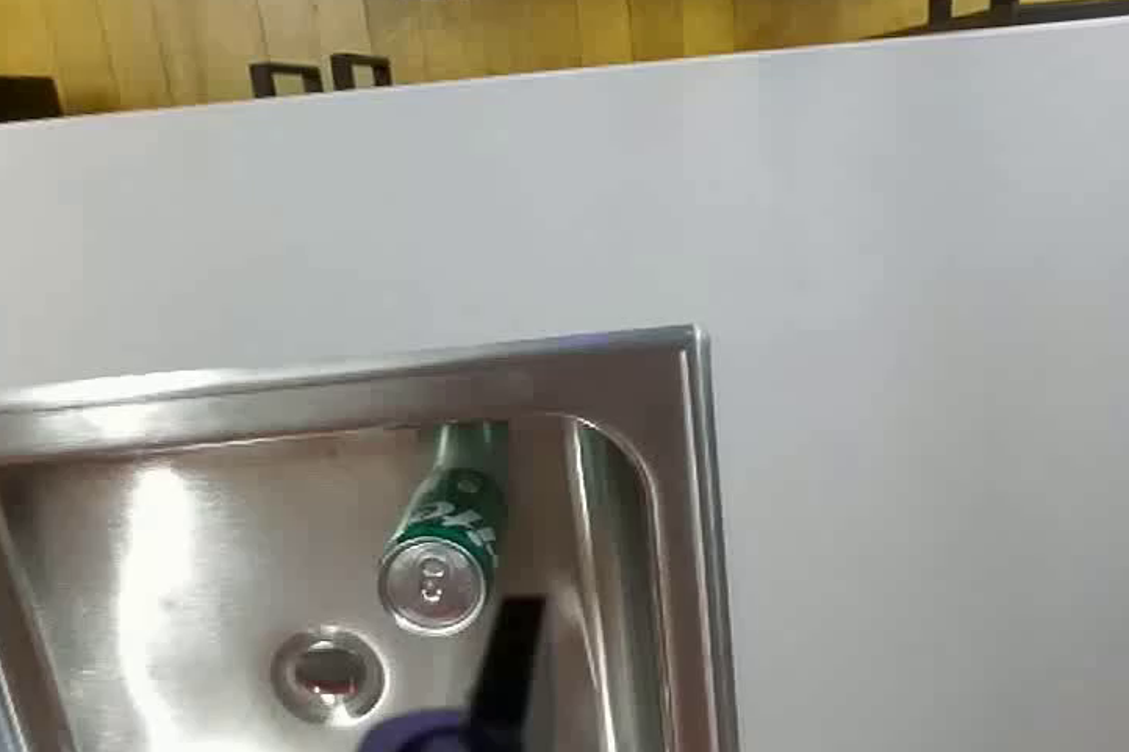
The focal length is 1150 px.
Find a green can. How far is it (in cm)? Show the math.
Pixel: (441, 554)
Endpoints: (403, 516), (499, 538)
Apparent span = sqrt((499 - 403)**2 + (538 - 516)**2) = 98 px
Physical span ~ 5.1 cm
Depth = focal length * physical span / apparent span = 1150 * 5.1 / 98 = 59.8 cm
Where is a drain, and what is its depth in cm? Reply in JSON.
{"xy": [324, 660], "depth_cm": 67.9}
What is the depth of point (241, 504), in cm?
64.5
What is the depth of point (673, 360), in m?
0.51
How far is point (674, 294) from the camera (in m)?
0.50
